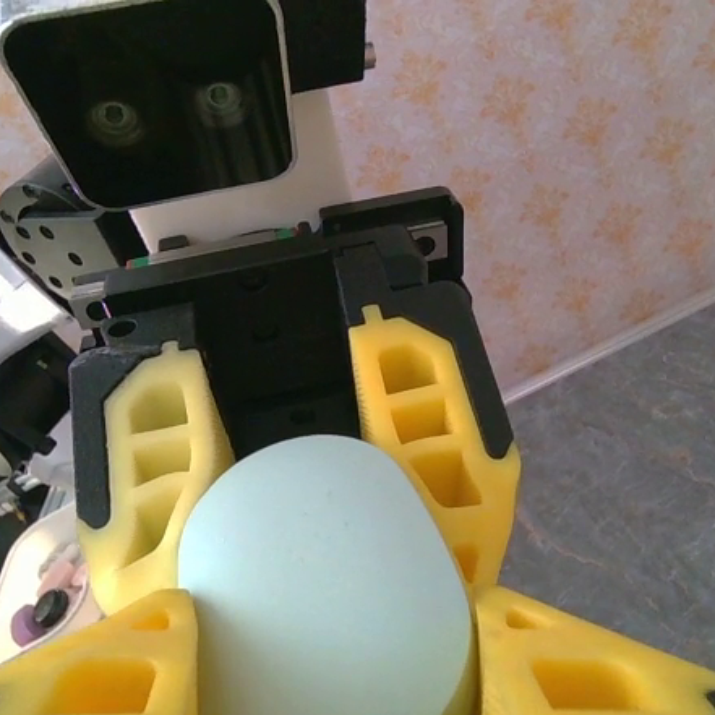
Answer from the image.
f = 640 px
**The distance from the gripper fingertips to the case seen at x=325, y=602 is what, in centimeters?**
1.0 centimeters

